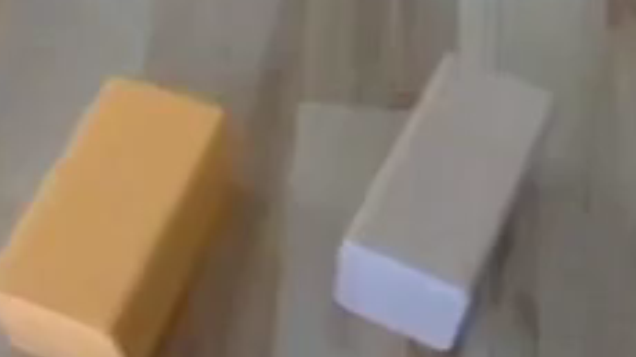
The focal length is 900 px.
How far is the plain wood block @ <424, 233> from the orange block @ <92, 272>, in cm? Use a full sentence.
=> The Euclidean distance from the plain wood block @ <424, 233> to the orange block @ <92, 272> measures 6.9 cm.
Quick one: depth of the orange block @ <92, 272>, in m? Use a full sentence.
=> The z-distance from the camera to the orange block @ <92, 272> is 0.181 m.
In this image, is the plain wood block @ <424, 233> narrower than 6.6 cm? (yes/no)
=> yes
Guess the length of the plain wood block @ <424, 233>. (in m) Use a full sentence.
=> Lengthwise, the plain wood block @ <424, 233> comes in at around 0.065 m.
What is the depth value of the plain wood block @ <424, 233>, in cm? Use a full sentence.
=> The z-distance from the camera to the plain wood block @ <424, 233> is 19.1 cm.
